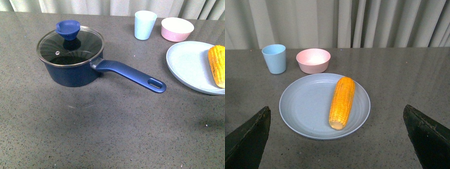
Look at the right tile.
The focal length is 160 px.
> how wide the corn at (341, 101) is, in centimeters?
4.8 centimeters.
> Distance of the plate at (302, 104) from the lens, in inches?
16.7 inches.
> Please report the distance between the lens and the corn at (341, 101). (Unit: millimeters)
369 millimeters.
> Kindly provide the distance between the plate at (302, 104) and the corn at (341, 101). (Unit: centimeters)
11.1 centimeters.
